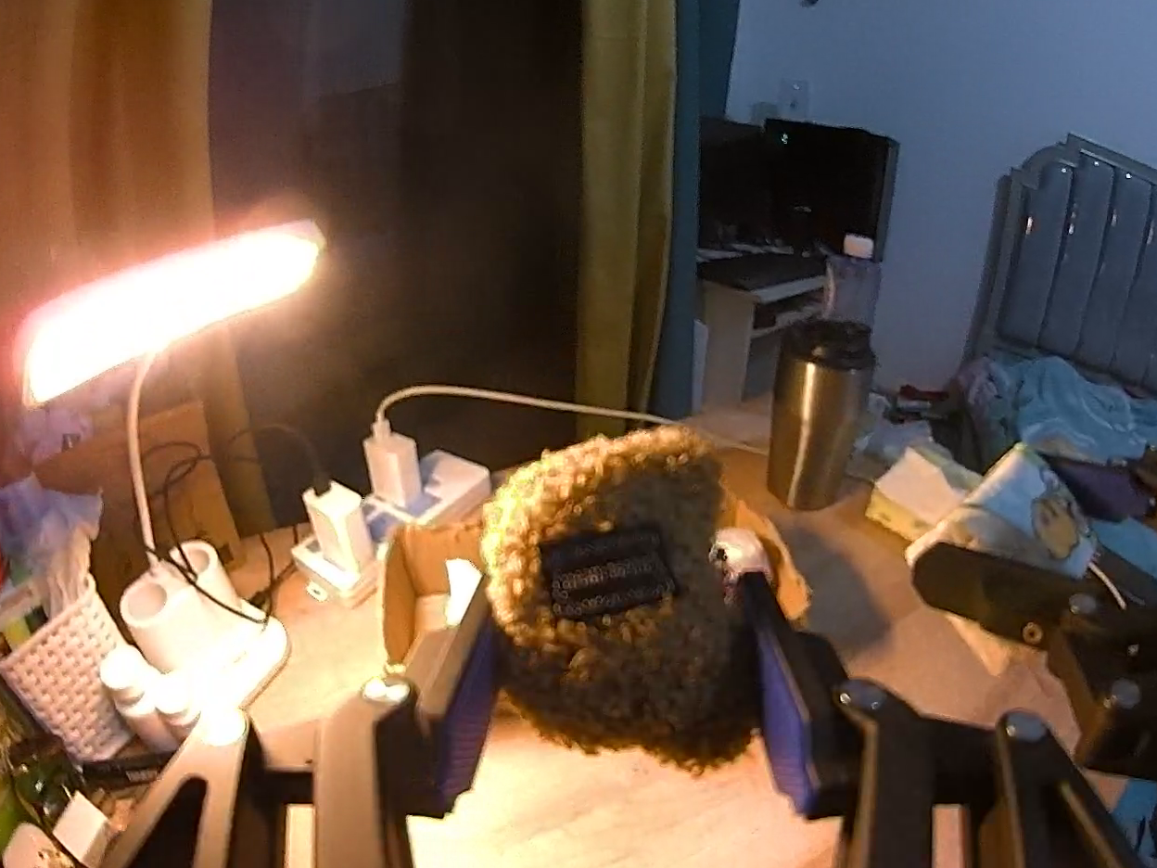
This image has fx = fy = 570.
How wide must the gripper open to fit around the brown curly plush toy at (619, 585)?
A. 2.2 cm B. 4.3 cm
B.
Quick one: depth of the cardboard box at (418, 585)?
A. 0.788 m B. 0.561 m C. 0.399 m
C.
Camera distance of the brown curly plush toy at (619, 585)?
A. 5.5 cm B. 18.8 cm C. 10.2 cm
C.
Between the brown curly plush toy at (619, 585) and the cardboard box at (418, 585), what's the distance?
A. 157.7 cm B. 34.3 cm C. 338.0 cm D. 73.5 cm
B.
